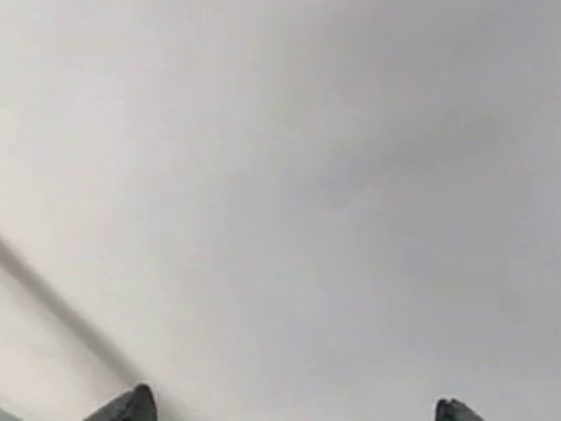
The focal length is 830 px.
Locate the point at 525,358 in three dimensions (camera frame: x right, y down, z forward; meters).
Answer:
(0.086, 0.051, 0.283)

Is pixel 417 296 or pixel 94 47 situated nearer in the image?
pixel 94 47

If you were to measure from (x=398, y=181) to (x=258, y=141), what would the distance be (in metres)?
0.05

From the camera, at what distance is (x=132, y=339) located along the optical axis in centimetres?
27.5

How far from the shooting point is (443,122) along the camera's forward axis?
26.3 centimetres

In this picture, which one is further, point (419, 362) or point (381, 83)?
point (419, 362)

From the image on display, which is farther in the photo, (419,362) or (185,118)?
(419,362)

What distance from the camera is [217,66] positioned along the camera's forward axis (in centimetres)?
25.7

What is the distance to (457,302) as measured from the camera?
0.908 feet

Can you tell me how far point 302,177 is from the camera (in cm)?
26.6

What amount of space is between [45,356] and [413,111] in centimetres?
14.3

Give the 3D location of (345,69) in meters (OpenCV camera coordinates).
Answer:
(0.020, -0.042, 0.258)

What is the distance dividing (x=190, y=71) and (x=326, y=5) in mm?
45

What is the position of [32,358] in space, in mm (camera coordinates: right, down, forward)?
(-82, 49, 275)

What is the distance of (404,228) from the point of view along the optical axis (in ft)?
0.89

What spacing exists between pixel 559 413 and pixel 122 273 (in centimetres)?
16.1

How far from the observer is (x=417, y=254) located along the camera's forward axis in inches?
10.73

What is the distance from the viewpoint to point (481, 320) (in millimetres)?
279

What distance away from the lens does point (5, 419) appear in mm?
280

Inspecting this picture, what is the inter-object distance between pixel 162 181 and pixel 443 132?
3.50 inches

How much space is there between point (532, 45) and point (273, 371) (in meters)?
0.13
